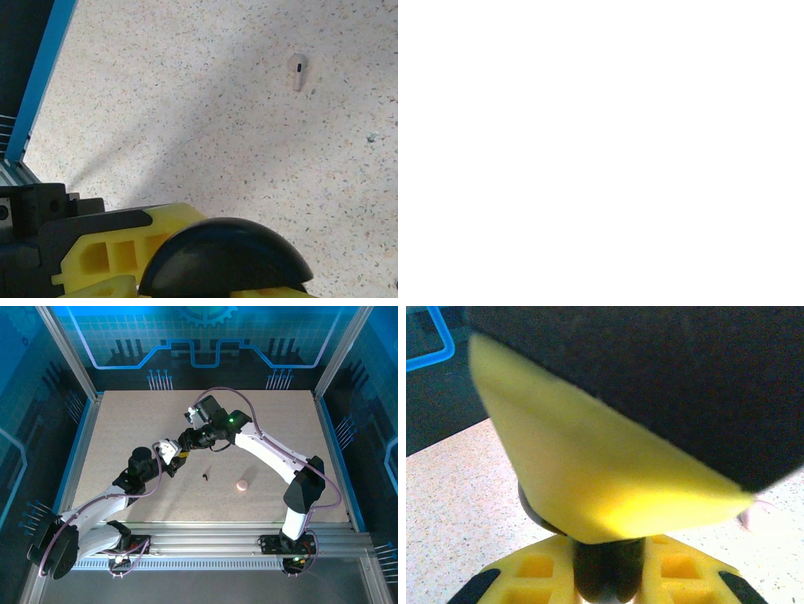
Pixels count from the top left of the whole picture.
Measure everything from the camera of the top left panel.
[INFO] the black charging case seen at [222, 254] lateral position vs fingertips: 1.0 centimetres to the right
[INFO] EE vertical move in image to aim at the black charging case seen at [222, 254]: up
